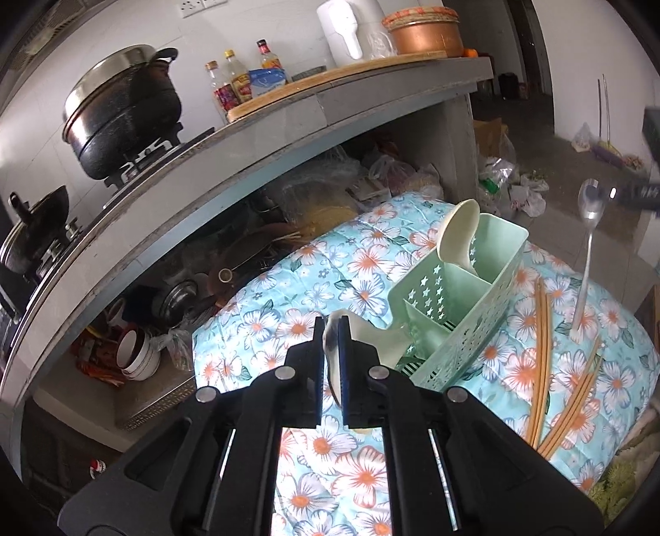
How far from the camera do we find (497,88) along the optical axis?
2856 millimetres

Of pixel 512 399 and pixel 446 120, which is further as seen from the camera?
pixel 446 120

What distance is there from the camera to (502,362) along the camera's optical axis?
22.9cm

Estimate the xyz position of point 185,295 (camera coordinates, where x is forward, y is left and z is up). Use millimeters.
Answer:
(640, 421, -95)

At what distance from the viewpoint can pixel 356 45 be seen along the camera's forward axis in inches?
21.96

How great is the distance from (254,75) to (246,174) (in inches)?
22.88

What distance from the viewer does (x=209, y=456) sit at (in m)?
0.045

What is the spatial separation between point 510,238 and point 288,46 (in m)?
0.971

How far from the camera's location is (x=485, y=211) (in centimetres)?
81.9

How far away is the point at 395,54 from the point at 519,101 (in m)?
4.067

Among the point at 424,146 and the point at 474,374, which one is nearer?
the point at 474,374

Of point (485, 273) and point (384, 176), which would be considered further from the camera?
point (384, 176)

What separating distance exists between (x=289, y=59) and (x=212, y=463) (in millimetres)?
1050

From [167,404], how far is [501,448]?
78.1 centimetres

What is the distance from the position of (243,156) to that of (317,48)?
805 mm

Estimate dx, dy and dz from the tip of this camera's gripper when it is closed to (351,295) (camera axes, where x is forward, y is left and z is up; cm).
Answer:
(23.8, -2.9, -1.3)

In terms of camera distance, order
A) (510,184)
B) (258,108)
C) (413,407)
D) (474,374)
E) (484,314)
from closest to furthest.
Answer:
1. (413,407)
2. (484,314)
3. (474,374)
4. (258,108)
5. (510,184)

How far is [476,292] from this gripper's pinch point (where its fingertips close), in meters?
0.158

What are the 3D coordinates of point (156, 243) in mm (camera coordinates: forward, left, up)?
(336, 280, 30)

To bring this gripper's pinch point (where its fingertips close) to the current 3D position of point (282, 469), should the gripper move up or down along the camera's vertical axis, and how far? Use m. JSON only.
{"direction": "down", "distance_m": 0.198}

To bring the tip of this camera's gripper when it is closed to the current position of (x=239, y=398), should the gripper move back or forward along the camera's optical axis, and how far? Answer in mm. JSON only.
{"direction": "back", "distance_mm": 61}

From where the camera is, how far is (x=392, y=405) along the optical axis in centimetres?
6.2

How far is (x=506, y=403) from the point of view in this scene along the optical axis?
19.5cm

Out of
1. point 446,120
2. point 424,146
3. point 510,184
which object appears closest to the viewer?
point 446,120

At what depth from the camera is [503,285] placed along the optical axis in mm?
191

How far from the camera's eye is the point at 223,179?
31.6cm

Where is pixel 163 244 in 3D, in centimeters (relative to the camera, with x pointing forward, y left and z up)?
(34.4, 27.1, 2.9)
